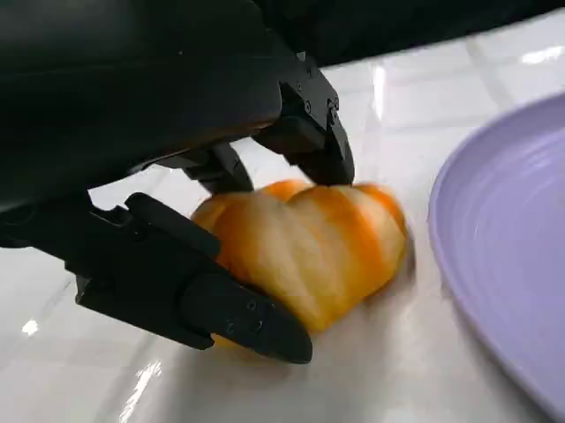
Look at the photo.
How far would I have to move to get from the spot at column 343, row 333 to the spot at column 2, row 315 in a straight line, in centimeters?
21.4 centimeters
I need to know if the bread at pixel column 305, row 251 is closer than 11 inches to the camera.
Yes
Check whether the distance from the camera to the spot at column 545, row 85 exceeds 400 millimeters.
No
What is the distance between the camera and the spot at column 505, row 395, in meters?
0.108 meters
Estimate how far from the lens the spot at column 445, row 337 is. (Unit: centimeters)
12.7 centimeters
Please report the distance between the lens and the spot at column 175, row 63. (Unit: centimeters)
6.8 centimeters
